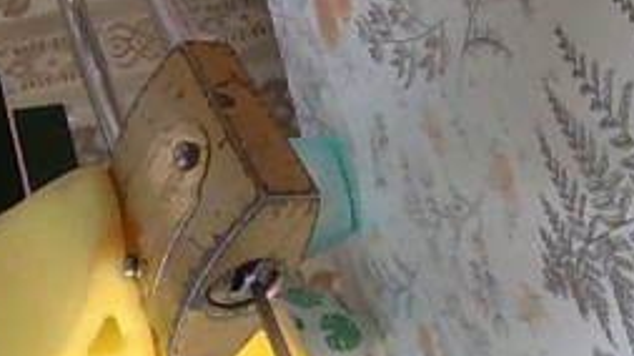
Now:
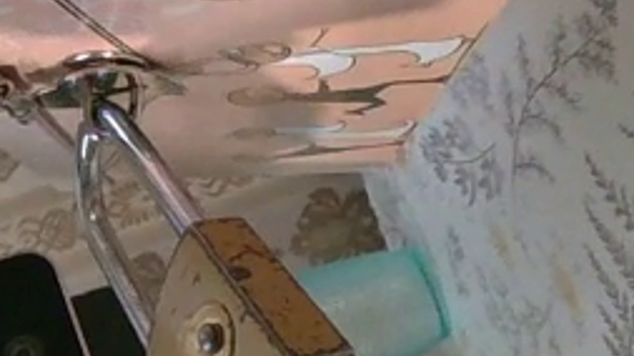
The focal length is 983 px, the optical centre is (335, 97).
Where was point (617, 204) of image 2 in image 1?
[585, 80]
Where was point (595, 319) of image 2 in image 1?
[533, 210]
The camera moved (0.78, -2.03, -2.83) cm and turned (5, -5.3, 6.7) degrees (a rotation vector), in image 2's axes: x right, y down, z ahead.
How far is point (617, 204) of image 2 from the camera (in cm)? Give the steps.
Match in image 1: (585, 80)
Lens distortion: small
With the camera's turn undone = (585, 80) rotated by (-5, 5.3, -6.7) degrees = (686, 131)
Disparity in y = 131 - 204 = -73 px
Pixels from centre = 131 - 97 = 34 px
Depth = (focal length × move down - pixels from centre × move ahead) / disparity = (983 × (-2.03) - 34 × (-2.83)) / (-73) = (-1995.49 - (-96.22)) / (-73) = -1899.27 / (-73) = 26.0 cm
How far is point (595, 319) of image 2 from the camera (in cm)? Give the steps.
Match in image 1: (533, 210)
Lens distortion: small
With the camera's turn undone = (533, 210) rotated by (-5, 5.3, -6.7) degrees = (650, 271)
Disparity in x = 650 - 595 = 55 px
Pixels from centre = 650 - 335 = 315 px
Depth = (focal length × move right - pixels from centre × move ahead) / disparity = (983 × 0.78 - 315 × (-2.83)) / 55 = (766.74 - (-891.45)) / 55 = 1658.19 / 55 = 30.1 cm
